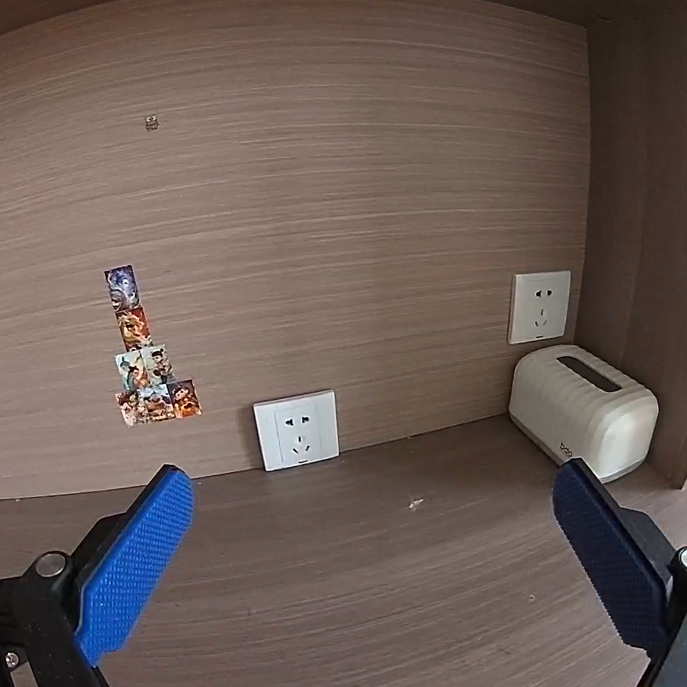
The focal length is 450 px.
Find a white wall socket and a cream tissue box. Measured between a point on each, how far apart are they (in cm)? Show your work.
White wall socket: pixel (296, 430), depth ≈ 45.7 cm
Cream tissue box: pixel (584, 412), depth ≈ 40.5 cm
Offset in the image plane ≈ 28.9 cm
Depth offset = 45.7 - 40.5 = 5.2 cm
Straight-line distance = √(offset in the image plane² + depth offset²) = √(28.9² + 5.2²) = 29.4 cm
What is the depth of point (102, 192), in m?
0.320
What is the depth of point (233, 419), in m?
0.442
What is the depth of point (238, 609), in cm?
30.3
